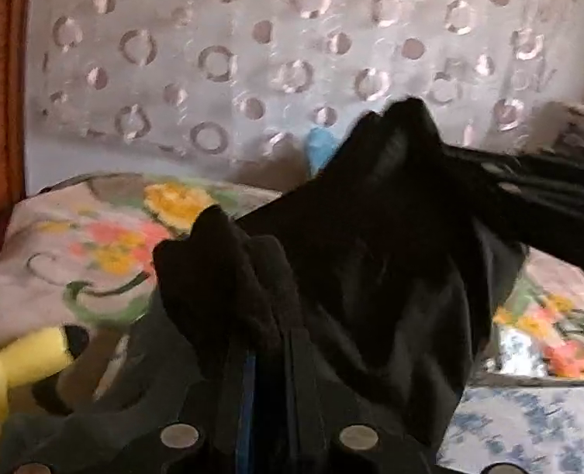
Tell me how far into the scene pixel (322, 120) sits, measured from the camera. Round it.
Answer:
194 centimeters
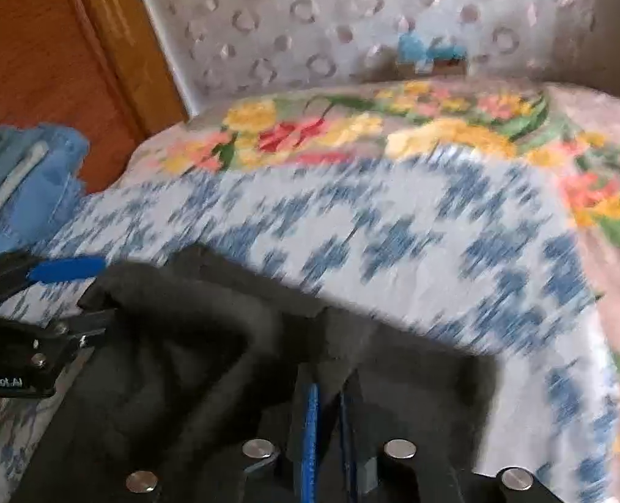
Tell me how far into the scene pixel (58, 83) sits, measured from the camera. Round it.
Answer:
90 centimeters
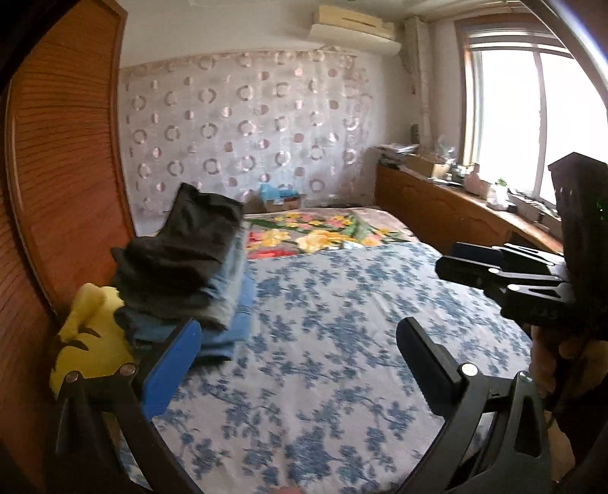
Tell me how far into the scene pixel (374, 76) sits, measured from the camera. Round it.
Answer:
170 centimeters
